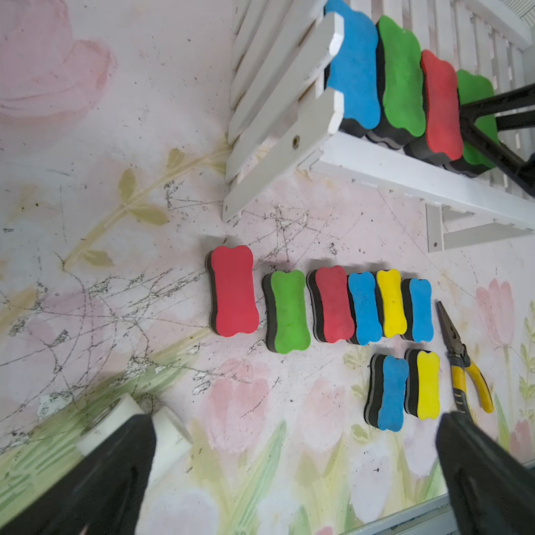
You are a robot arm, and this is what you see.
the red eraser near (235,318) separation from fingertips:
164 millimeters.
